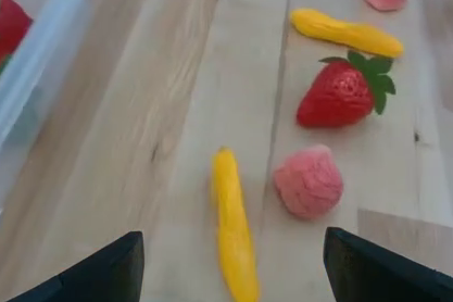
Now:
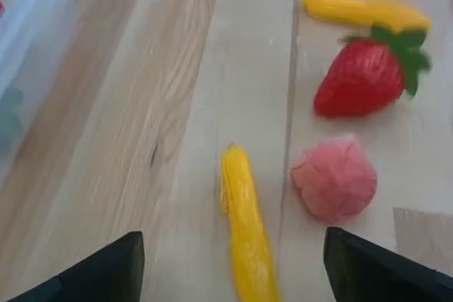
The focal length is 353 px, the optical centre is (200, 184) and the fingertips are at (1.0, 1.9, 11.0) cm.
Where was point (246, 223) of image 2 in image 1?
[232, 217]
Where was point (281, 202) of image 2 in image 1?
[263, 200]
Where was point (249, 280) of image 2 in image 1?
[233, 265]
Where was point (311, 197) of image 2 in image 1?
[288, 197]
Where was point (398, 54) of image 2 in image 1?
[368, 78]
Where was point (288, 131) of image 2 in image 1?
[273, 137]
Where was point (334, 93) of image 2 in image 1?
[313, 108]
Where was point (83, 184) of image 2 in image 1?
[91, 174]
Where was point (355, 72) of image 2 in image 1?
[332, 90]
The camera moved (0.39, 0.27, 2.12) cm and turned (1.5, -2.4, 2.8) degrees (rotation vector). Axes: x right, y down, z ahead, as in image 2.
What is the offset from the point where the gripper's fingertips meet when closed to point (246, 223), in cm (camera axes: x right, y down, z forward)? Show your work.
Match in image 1: (232, 217)
Lens distortion: small
With the camera's turn undone = (232, 217) rotated by (-1.5, 2.4, -2.8) degrees = (249, 225)
Parallax in x = 249 - 246 = 3 px, too small to triangulate
Estimated depth ~ 12.2 cm
Right of the camera = (x - centre x) * depth / focal length = (246 - 200) * 12.2 / 353 = 1.6 cm
Down from the camera = (y - centre y) * depth / focal length = (223 - 184) * 12.2 / 353 = 1.3 cm
From the fingertips = (right, down, depth) - fingertips = (1.6, 1.3, 12.2) - (1.0, 1.9, 11.0) = (0.6, -0.6, 1.2) cm
Between the fingers? maybe
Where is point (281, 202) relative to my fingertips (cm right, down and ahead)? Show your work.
Match in image 1: (263, 200)
Lens distortion: small
With the camera's turn undone = (263, 200) rotated by (-1.5, 2.4, -2.8) degrees = (279, 206)
Parallax in y = 206 - 202 = 4 px, too small to triangulate
Estimated depth ~ 13.8 cm
Right of the camera = (x - centre x) * depth / focal length = (281 - 200) * 13.8 / 353 = 3.2 cm
Down from the camera = (y - centre y) * depth / focal length = (202 - 184) * 13.8 / 353 = 0.7 cm
From the fingertips = (right, down, depth) - fingertips = (3.2, 0.7, 13.8) - (1.0, 1.9, 11.0) = (2.2, -1.2, 2.8) cm
Between the fingers? no
